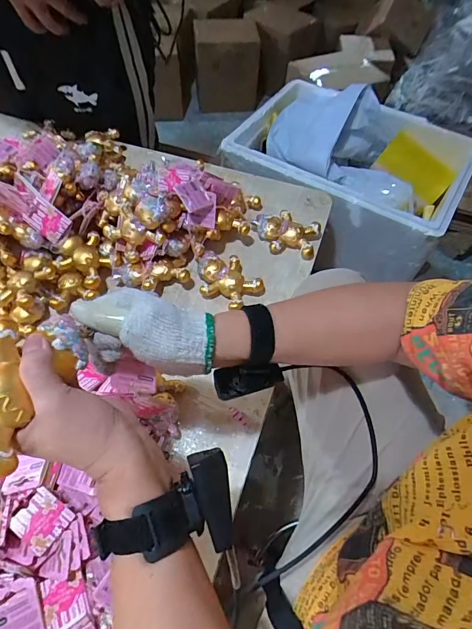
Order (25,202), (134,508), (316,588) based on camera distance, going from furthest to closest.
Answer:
(25,202), (316,588), (134,508)

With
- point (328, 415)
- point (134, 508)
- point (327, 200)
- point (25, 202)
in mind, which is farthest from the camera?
point (327, 200)

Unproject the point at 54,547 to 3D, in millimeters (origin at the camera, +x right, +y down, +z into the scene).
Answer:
(-187, 239, 379)

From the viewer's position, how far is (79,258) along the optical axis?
578mm

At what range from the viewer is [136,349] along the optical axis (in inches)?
11.88

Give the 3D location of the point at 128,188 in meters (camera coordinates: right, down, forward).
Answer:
(-0.170, -0.199, 0.582)

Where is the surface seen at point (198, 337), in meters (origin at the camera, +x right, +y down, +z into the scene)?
(-0.032, 0.020, 0.310)

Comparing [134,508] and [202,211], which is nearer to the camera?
[134,508]

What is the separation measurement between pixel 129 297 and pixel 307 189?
545 mm

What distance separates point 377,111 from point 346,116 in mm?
75

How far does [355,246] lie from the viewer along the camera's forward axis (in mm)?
815

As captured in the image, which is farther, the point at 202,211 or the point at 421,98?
the point at 421,98

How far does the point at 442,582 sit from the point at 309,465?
0.878 ft

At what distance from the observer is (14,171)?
0.561 meters

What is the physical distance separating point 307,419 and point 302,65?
171.2 centimetres

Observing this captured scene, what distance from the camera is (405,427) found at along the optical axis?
541 millimetres

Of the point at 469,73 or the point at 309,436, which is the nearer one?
the point at 309,436

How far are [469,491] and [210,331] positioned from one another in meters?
0.216

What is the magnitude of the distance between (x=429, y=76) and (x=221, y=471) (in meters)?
2.513

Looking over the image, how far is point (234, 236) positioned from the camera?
0.658 metres

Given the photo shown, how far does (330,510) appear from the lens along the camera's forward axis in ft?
1.436

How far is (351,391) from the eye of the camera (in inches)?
16.23

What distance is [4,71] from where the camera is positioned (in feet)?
2.261
